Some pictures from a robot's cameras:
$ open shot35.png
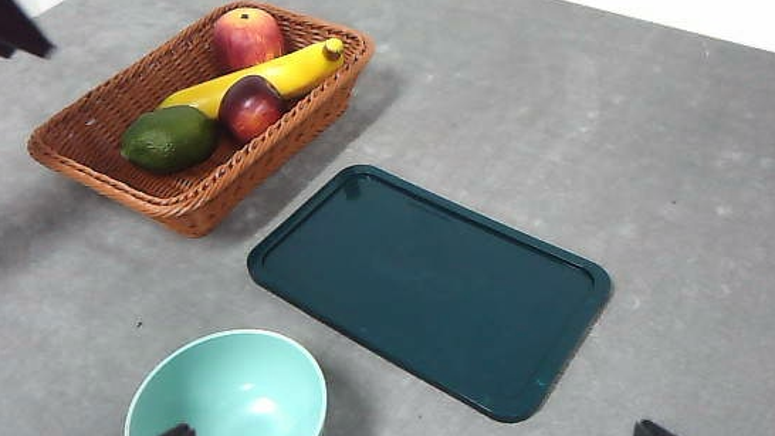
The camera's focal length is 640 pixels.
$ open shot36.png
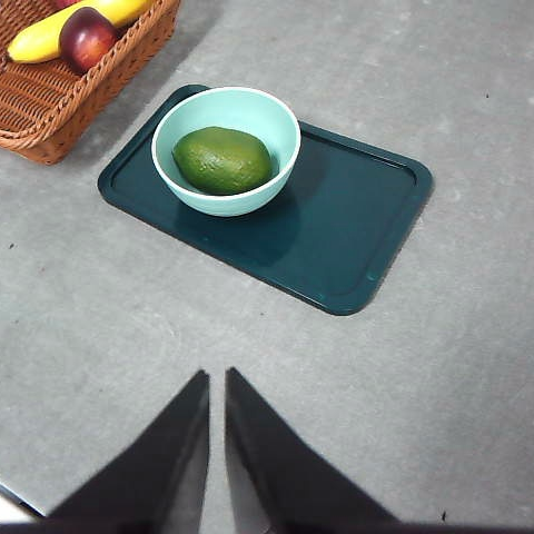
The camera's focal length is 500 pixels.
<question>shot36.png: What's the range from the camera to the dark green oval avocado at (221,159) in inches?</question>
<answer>Approximately 15.9 inches.</answer>
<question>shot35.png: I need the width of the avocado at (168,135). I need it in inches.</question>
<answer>Best guess: 2.3 inches.</answer>
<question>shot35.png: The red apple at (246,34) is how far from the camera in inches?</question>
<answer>It's roughly 25.8 inches from the lens.</answer>
